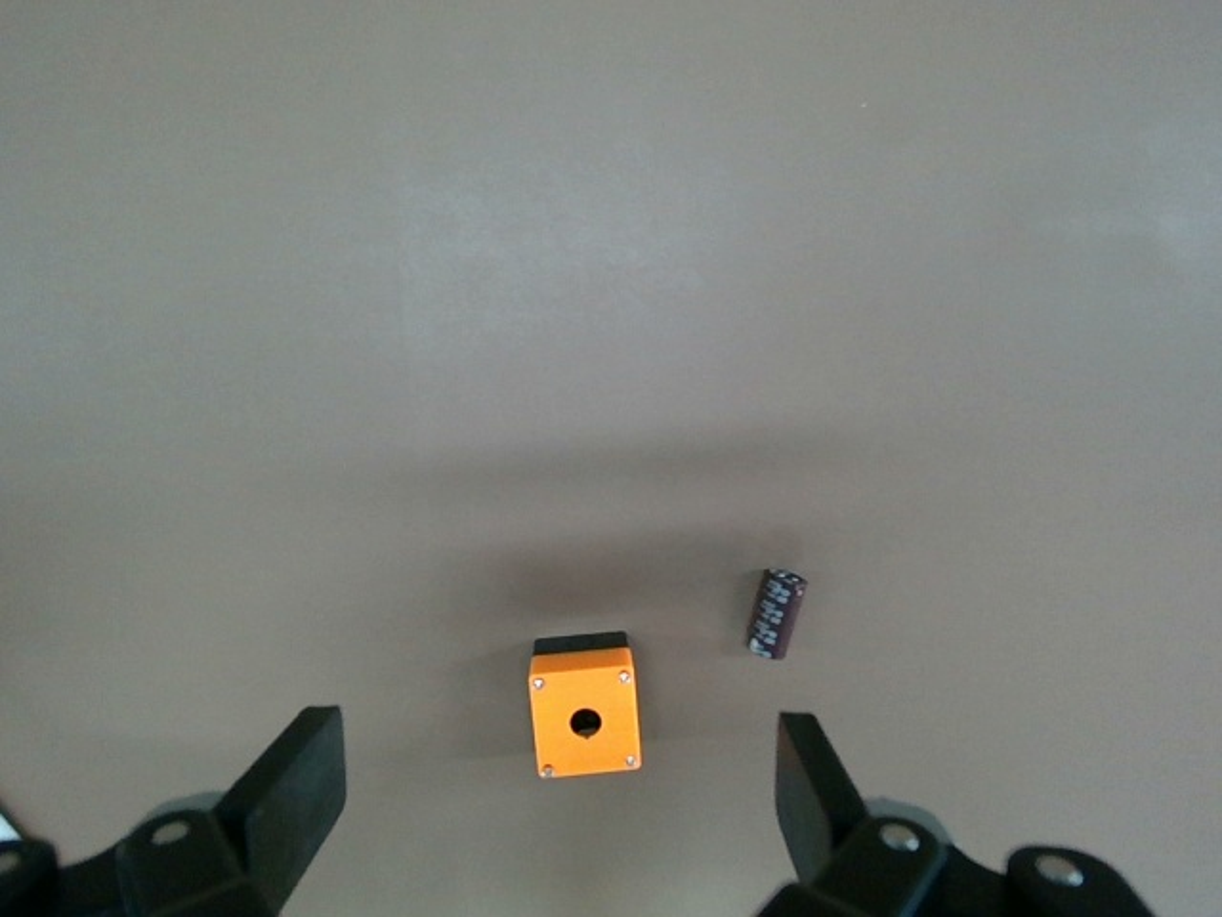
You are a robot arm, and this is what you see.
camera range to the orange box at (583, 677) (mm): 504
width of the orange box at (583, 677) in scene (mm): 72
